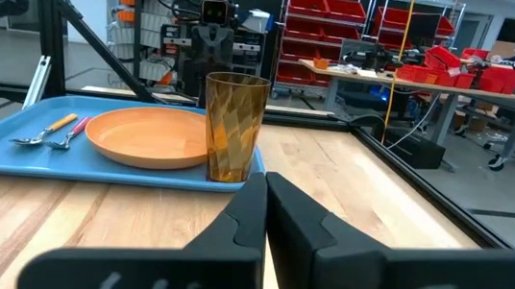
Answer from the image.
The span of the cup along its longest direction is 0.153 metres.
The width of the cup is 0.068 metres.
Looking through the camera, the plate is about 0.557 metres away.
In this photo, of the orange-yellow handle and the cup, the more distant one is the orange-yellow handle.
